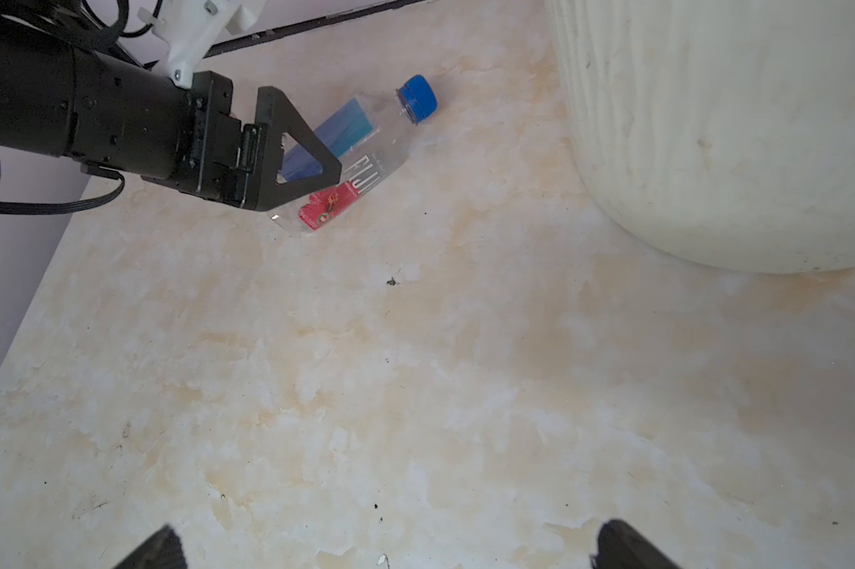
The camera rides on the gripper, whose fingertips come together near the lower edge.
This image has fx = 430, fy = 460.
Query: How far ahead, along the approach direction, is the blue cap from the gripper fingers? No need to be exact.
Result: For the fingertips to be even with the blue cap, the arm must advance 312mm.
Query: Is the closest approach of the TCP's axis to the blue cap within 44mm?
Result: No.
